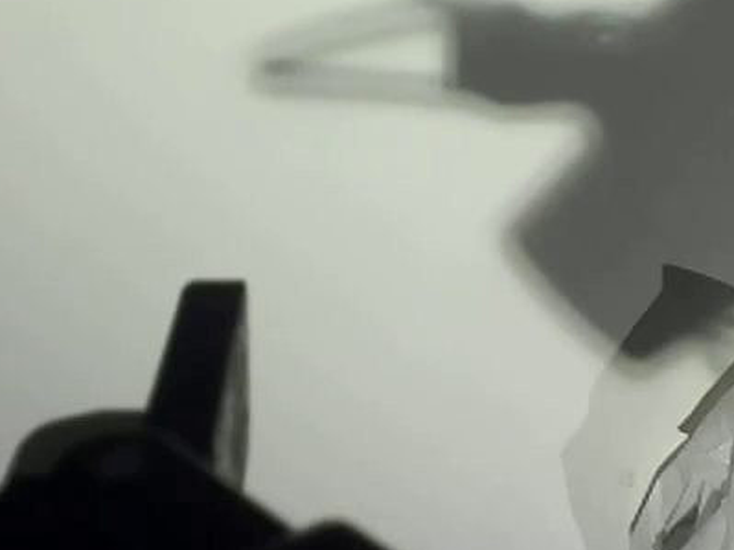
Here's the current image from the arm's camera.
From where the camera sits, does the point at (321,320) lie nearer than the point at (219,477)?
no
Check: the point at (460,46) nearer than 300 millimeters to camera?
no
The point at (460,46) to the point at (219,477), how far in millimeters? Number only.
498
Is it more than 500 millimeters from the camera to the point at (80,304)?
yes
